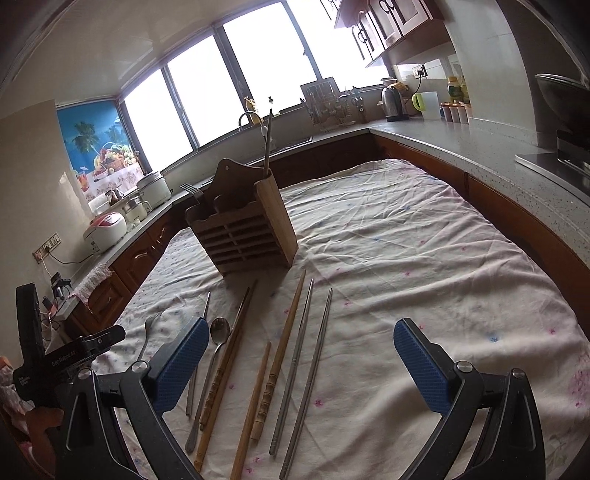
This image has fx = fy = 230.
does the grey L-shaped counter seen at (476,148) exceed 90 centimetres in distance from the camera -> no
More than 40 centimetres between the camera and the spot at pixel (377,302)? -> no
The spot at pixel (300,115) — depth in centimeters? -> 156.2 centimetres
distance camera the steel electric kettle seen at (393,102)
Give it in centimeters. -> 104.7 centimetres
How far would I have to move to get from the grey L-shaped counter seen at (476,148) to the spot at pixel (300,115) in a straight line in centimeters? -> 150.8 centimetres
